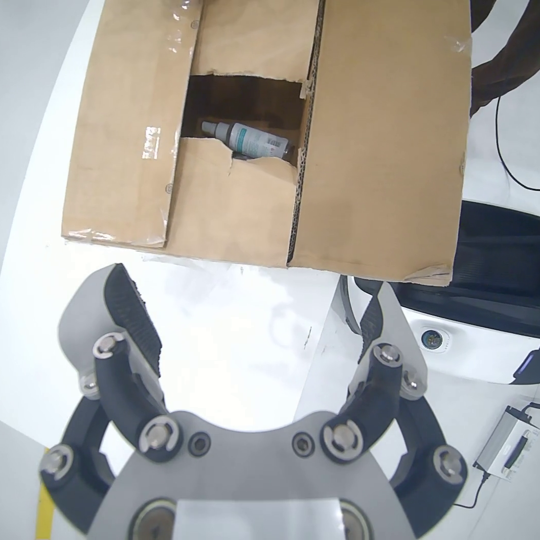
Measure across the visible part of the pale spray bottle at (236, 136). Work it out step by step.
Real size: about 14.5 cm
Edge pixels: (201, 125), (291, 155)
Apparent size = sqrt((291 - 201)^2 + (155 - 125)^2) = 95 px
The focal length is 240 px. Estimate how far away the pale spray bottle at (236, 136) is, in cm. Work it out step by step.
Depth = focal length * real size / apparent size = 240 * 14.5 / 95 = 36.6 cm
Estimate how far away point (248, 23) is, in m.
0.225
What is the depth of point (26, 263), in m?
0.435
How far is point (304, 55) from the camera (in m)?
0.225
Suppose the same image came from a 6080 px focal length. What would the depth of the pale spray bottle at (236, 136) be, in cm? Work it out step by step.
Depth = focal length * real size / apparent size = 6080 * 14.5 / 95 = 928.0 cm
